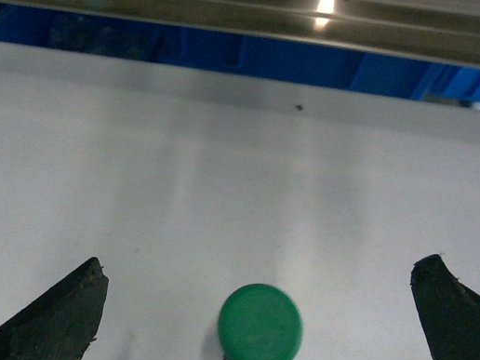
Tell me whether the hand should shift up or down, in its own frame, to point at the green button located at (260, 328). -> Down
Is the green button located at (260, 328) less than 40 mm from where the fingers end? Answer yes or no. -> No
